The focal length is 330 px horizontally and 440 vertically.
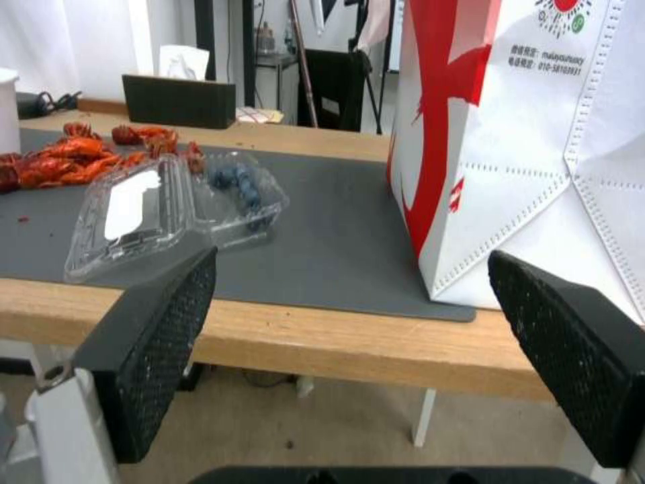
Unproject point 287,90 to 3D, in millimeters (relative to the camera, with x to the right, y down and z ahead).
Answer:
(-224, -739, 2087)

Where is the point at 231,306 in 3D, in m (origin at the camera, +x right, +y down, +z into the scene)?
(-0.075, 0.039, 0.271)

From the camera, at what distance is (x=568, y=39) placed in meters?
0.215

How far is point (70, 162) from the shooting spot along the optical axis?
43.5 centimetres

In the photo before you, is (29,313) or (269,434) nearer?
(29,313)

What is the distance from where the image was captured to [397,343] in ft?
0.817

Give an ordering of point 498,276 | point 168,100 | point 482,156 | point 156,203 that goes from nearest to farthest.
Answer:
point 498,276
point 482,156
point 156,203
point 168,100

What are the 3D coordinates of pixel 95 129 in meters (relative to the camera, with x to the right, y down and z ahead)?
(-0.470, -0.179, 0.672)

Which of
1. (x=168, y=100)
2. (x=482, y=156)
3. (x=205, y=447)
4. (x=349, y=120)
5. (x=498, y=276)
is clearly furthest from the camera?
(x=349, y=120)

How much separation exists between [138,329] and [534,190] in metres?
0.271

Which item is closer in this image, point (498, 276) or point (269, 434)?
point (498, 276)

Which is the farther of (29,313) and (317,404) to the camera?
(317,404)

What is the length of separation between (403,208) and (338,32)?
245.4cm

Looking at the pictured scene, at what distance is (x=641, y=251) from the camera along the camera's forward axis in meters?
0.259

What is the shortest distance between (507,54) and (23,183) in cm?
53.9

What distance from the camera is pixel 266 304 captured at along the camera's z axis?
0.275 meters

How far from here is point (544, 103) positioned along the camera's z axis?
0.746 feet

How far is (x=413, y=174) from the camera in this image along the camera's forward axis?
338mm

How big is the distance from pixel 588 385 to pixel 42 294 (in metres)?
0.349

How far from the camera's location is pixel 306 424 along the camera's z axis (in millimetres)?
1119

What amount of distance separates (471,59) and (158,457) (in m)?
1.162

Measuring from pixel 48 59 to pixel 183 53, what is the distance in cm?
37.9

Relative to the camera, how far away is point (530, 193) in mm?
247
